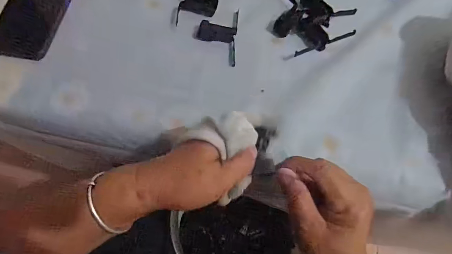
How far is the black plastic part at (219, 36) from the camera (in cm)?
36.3
